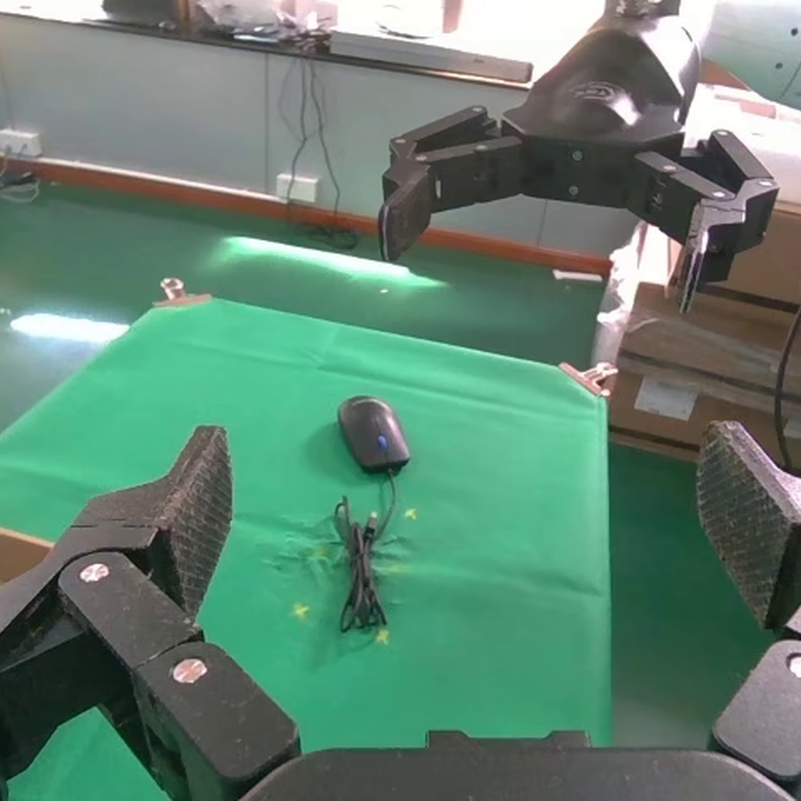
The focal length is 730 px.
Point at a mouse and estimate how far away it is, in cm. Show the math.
Location: (376, 434)
Edge pixels: (348, 445), (399, 424)
Span in the image = sqrt((399 - 348)^2 + (445 - 424)^2) = 55 px
Actual span: about 5.5 cm
Depth = focal length * actual span / span in the image = 730 * 5.5 / 55 = 73.0 cm
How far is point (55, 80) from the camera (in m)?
3.02
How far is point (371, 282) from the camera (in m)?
2.74
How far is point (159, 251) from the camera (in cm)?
280.7
